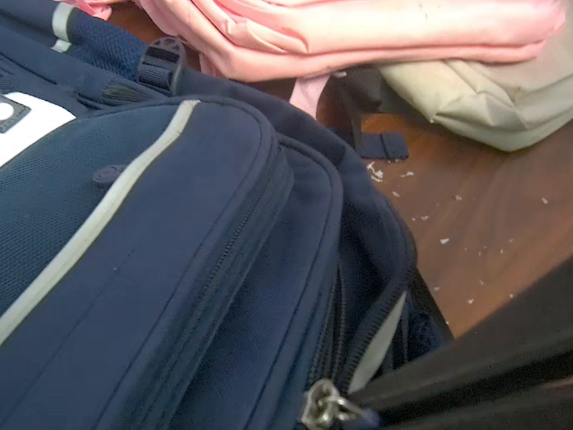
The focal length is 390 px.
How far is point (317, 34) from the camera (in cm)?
24.7
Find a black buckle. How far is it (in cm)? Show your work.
Position in the image: (162, 60)
Endpoints: (154, 88), (169, 36)
Size in pixels = √((169 − 154)² + (88 − 36)²) = 54 px
Physical size ≈ 3.2 cm
Distance = focal length × physical size / size in pixels = 390 × 3.2 / 54 = 23.1 cm
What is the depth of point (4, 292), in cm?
12.2
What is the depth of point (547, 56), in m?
0.304
